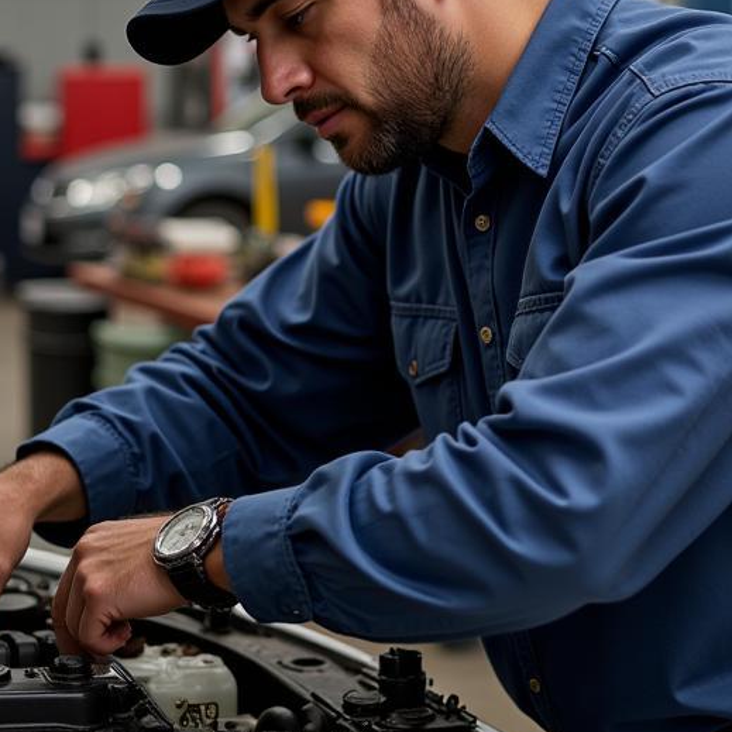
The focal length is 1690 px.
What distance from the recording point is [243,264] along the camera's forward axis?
4853 mm

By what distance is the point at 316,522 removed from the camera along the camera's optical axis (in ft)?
3.43

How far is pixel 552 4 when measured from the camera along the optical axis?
1.33 m

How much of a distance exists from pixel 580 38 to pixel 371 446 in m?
0.56

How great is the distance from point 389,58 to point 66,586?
465mm

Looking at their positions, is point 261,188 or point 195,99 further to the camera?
point 195,99

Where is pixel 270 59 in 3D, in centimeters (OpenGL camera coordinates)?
(-7, 24, -129)

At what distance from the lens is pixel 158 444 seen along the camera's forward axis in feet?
5.05

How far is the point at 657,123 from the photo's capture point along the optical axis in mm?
1161

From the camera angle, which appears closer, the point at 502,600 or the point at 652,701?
the point at 502,600

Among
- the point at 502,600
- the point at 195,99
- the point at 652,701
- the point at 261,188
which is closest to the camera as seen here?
the point at 502,600

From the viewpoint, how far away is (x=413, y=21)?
1.29 metres

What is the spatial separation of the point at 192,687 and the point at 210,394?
0.35 metres

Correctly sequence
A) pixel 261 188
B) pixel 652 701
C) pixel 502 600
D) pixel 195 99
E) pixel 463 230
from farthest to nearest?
pixel 195 99, pixel 261 188, pixel 463 230, pixel 652 701, pixel 502 600

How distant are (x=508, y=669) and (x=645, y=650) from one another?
0.17 meters

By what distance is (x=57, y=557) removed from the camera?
168 centimetres

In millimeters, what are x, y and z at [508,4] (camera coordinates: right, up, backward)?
(115, 290, -1348)

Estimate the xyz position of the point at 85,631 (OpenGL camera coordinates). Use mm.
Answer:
(-196, -185, -1180)

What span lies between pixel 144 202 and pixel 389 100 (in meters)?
7.20

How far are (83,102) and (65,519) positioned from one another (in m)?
8.93

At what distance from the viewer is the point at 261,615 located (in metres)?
1.10

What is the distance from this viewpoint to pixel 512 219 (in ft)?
4.47
